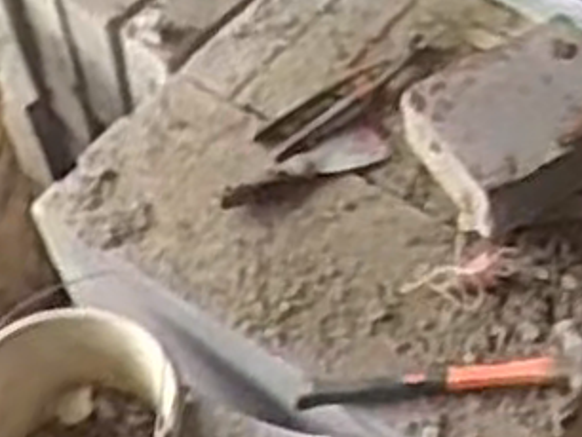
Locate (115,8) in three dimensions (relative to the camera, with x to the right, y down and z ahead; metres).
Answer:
(-0.193, -0.232, 1.632)

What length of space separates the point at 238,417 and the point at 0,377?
26.0 cm

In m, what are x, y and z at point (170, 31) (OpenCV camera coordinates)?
(-0.132, -0.207, 1.627)

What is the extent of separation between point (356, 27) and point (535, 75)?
240mm

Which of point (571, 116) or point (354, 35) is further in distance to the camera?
point (354, 35)

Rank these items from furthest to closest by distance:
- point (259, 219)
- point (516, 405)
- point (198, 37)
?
point (198, 37) → point (259, 219) → point (516, 405)

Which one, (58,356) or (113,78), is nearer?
(58,356)

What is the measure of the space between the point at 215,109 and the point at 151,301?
0.233 meters

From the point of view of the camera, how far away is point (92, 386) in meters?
1.493

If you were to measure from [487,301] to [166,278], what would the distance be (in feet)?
1.038

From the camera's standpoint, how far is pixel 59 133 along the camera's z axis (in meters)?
1.978

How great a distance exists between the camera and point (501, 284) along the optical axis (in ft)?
4.445

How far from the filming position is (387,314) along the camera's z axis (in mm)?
1351

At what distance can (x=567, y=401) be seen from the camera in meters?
1.251

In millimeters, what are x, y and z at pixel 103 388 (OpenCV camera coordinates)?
(-192, 175, 1499)

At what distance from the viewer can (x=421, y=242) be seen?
1392 mm

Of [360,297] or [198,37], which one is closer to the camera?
[360,297]

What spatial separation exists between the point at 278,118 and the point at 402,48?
0.503 ft

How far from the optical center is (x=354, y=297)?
1.368 metres

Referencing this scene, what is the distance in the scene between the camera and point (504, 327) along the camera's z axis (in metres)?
1.322

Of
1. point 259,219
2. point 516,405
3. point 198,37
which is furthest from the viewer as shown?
point 198,37

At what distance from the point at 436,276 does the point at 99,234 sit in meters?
0.343

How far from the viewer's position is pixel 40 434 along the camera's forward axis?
1.487 m
